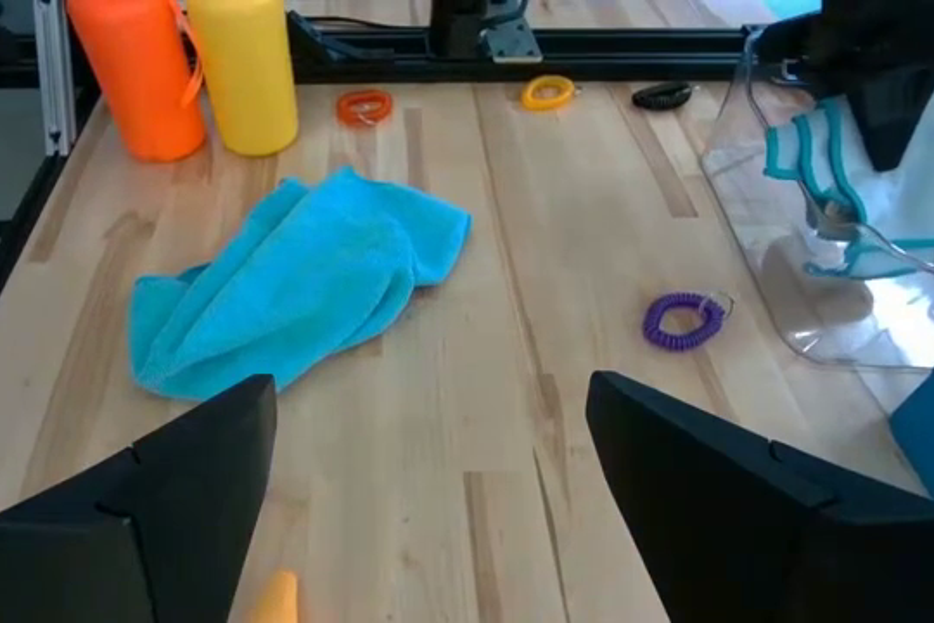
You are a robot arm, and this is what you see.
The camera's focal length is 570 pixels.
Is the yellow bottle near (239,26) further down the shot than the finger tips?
Nope.
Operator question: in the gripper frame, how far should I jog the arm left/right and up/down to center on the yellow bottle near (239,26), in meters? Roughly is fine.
Go 0.12 meters left and 0.10 meters up.
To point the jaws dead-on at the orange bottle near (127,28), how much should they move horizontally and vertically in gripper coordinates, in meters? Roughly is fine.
Go 0.20 meters left and 0.10 meters up.
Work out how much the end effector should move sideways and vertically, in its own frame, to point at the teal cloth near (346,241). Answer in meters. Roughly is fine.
It's 0.04 meters left and 0.04 meters down in the gripper's frame.
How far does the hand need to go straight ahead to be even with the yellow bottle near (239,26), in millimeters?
Something like 359 millimeters.
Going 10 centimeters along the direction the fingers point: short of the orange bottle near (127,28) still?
Yep.
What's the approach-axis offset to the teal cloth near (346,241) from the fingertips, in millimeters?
That'd be 275 millimeters.
